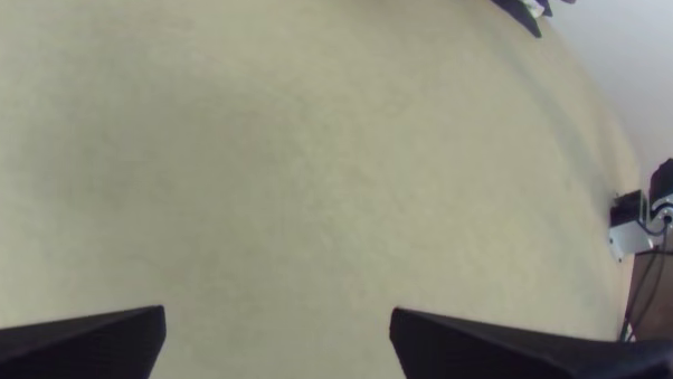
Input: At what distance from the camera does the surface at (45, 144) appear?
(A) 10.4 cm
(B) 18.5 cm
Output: (B) 18.5 cm
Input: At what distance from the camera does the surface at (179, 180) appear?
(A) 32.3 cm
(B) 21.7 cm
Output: (B) 21.7 cm
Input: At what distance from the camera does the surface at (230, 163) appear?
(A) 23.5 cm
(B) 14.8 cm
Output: (A) 23.5 cm
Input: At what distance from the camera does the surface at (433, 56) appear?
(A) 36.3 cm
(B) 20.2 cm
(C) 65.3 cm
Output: (A) 36.3 cm
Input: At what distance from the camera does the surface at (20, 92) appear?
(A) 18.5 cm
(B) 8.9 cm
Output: (A) 18.5 cm
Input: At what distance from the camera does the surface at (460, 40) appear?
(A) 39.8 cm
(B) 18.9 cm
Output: (A) 39.8 cm
